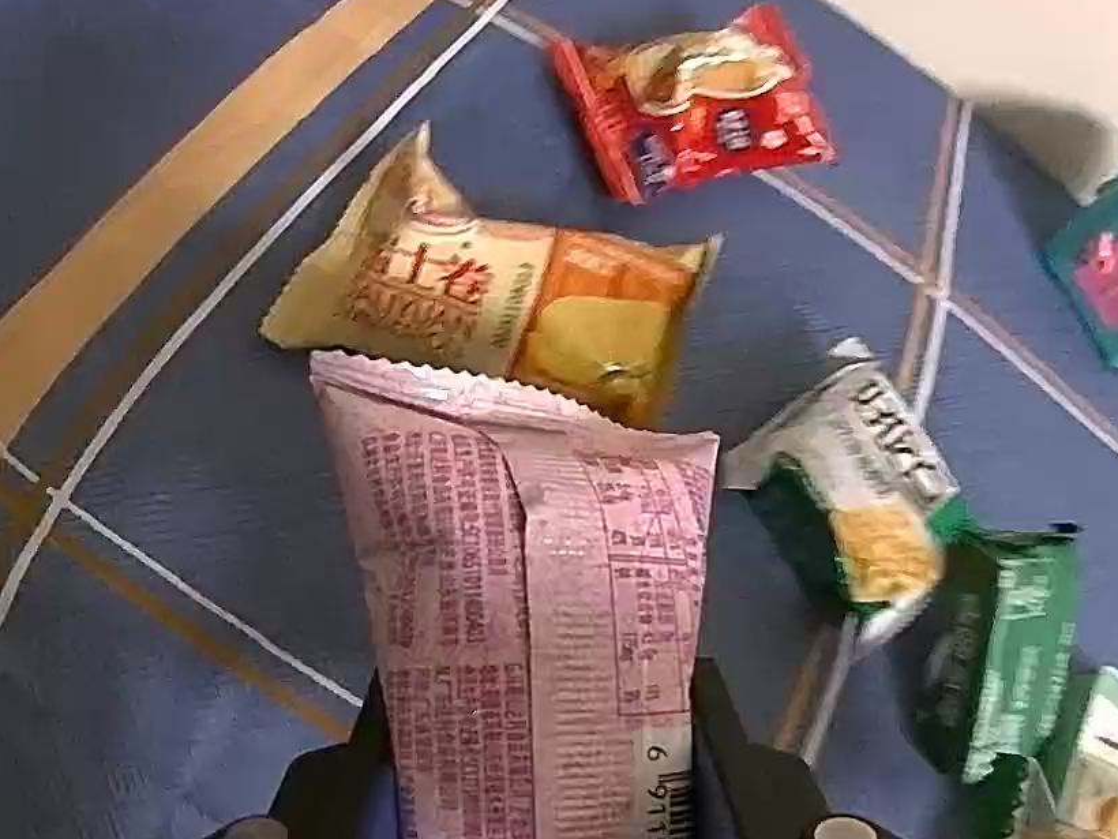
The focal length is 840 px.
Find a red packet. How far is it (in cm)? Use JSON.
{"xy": [675, 112], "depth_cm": 24.5}
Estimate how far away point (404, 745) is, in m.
0.10
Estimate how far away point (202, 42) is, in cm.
23.6
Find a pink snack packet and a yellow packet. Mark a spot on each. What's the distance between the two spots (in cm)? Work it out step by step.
Pink snack packet: pixel (531, 543), depth ≈ 10.6 cm
Yellow packet: pixel (409, 278), depth ≈ 18.9 cm
Offset across the image ≈ 6.1 cm
Depth offset = 18.9 − 10.6 = 8.3 cm
Distance = √(offset across the image² + depth offset²) = √(6.1² + 8.3²) = 10.3 cm
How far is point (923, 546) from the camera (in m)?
0.22
